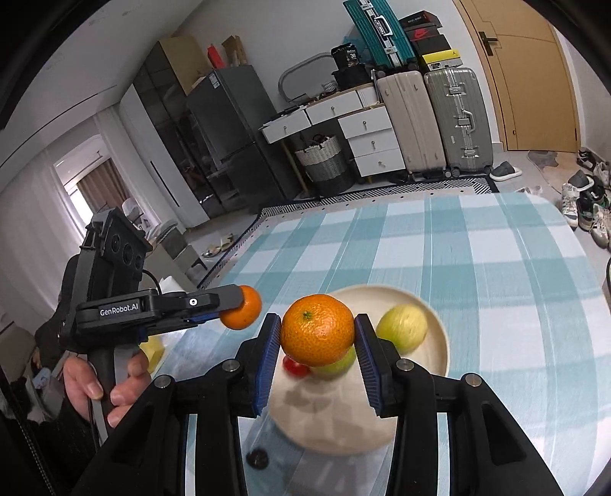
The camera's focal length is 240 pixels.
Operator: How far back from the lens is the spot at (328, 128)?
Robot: 5.4 feet.
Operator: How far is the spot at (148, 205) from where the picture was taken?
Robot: 8.9 feet.
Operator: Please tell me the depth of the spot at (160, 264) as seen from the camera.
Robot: 3.6 feet.
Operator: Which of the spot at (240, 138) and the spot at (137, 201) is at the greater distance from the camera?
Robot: The spot at (137, 201).
